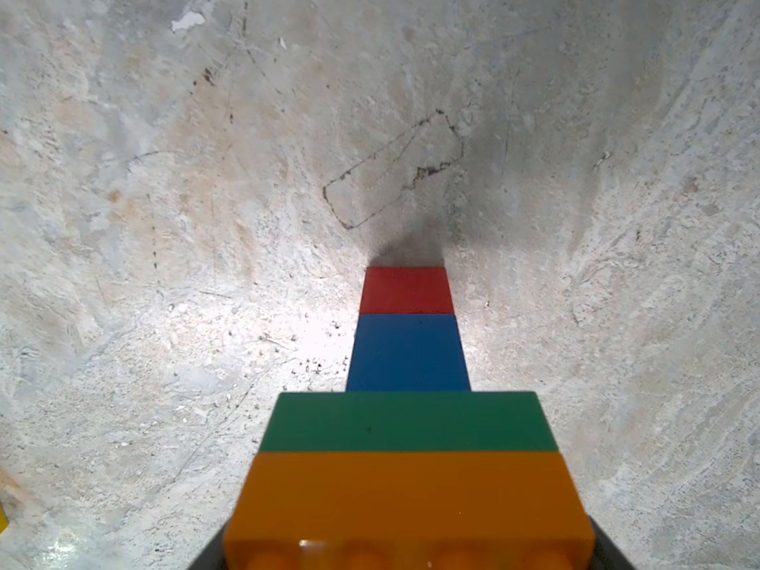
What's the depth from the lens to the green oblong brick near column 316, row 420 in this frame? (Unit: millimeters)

~100 millimeters

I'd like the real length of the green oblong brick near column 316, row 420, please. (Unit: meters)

~0.062 meters

